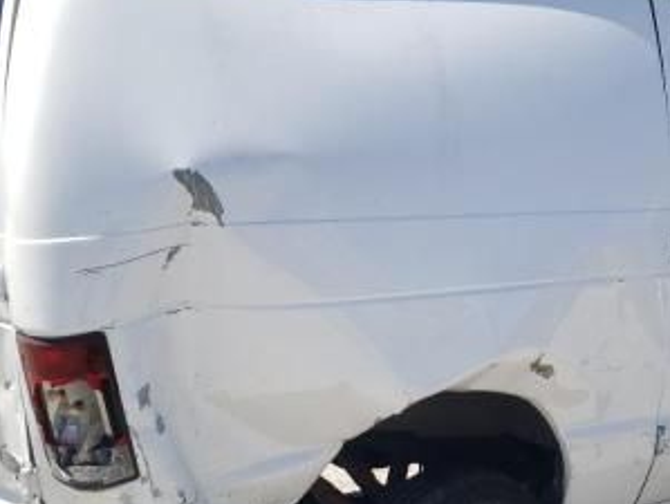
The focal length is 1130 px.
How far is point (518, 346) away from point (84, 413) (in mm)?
1265

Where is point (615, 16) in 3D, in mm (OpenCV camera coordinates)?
(898, -754, 3612)

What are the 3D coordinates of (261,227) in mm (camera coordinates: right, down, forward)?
(-182, -59, 2896)

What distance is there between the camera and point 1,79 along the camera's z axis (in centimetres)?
289

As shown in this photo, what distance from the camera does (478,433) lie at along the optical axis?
3690 millimetres

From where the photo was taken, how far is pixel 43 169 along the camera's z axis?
8.97 feet

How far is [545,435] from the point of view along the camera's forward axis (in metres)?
3.57

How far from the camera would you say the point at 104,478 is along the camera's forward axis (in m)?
2.79

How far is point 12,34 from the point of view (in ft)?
9.47

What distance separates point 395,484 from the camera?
3.42 m

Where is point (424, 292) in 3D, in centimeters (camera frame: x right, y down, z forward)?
(25, 11, 313)

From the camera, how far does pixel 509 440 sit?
3778 millimetres

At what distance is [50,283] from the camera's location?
2711mm
